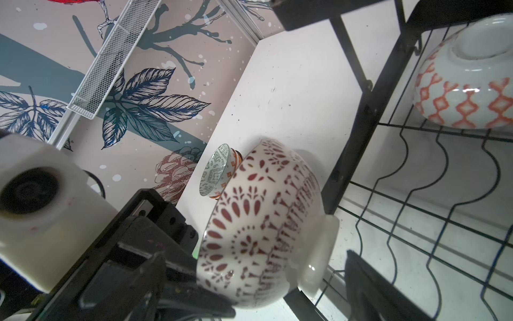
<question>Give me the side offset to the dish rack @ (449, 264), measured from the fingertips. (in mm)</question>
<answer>186 millimetres to the right</answer>
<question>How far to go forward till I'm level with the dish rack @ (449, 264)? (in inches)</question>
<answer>~2.0 inches</answer>
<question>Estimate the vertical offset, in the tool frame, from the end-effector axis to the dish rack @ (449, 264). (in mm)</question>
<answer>74 millimetres down</answer>
